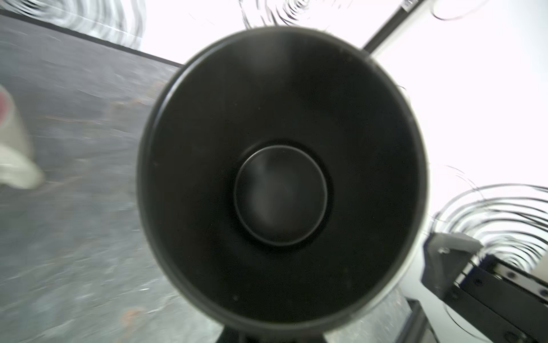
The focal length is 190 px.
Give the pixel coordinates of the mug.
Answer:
(281, 178)

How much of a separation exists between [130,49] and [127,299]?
0.449 m

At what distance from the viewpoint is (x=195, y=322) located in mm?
255

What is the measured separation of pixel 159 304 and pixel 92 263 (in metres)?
0.091

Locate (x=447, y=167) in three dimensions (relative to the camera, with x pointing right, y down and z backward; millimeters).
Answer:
(484, -15, -528)

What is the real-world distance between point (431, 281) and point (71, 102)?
51.1 cm

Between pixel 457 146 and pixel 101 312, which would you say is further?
pixel 457 146

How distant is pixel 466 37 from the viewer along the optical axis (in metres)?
0.493

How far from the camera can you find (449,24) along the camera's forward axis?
516mm

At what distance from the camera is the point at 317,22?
0.533m

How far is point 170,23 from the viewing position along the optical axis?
0.412 m

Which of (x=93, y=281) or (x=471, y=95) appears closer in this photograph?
(x=93, y=281)

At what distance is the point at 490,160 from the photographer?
471 mm

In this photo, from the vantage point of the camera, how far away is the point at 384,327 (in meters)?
0.451

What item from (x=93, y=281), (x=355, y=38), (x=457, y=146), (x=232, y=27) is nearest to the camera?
(x=93, y=281)

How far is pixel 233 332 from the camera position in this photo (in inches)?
2.42

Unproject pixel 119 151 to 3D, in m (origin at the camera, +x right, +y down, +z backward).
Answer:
(-0.236, -0.031, -0.295)

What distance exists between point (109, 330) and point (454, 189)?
29.55 inches
